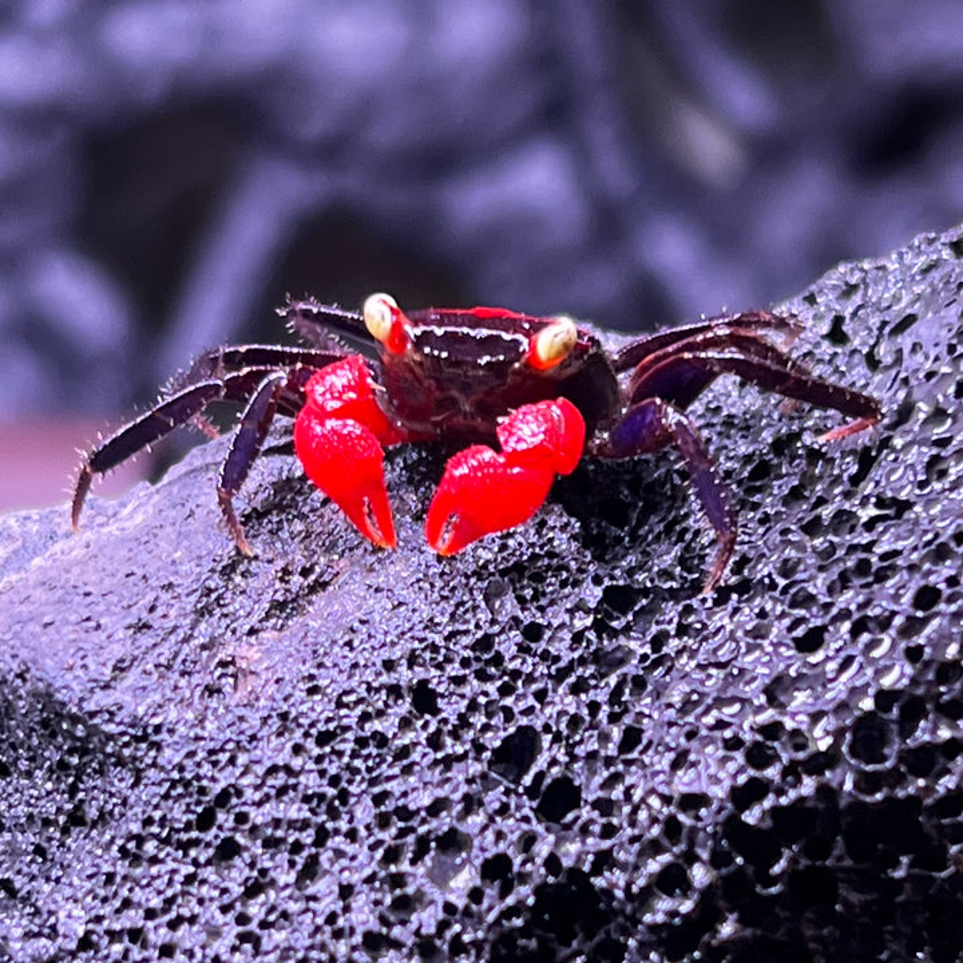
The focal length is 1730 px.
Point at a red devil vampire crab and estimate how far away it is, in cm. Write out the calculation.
Pixel: (474, 408)
Endpoints: (86, 462), (875, 401)
Size in the image = sqrt((875 - 86)**2 + (462 - 401)**2) = 791 px
Actual size ~ 5.8 cm
Distance from the camera = focal length * actual size / size in the image = 1730 * 5.8 / 791 = 12.7 cm
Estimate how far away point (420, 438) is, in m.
0.129
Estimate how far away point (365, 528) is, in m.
0.118
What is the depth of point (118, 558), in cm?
12.5
